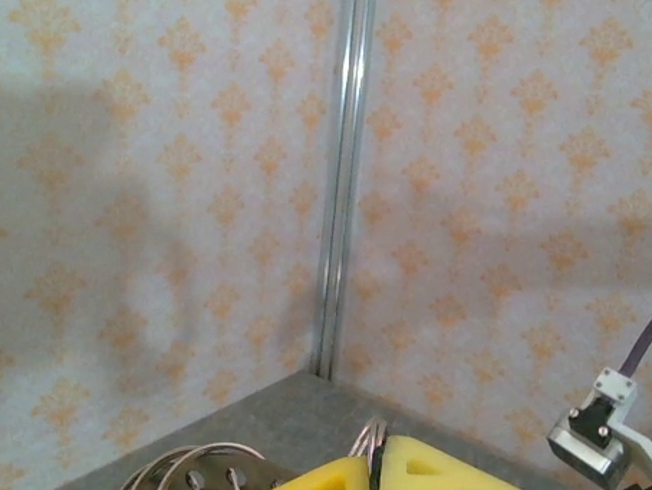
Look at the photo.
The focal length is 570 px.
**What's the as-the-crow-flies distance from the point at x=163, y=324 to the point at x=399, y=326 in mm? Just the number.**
349

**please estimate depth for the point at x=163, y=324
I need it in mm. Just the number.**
683

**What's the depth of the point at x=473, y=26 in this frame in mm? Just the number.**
712

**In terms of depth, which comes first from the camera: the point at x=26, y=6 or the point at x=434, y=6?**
point at x=26, y=6

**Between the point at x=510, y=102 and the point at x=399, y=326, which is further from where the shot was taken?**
point at x=399, y=326

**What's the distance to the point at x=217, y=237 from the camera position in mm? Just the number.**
720

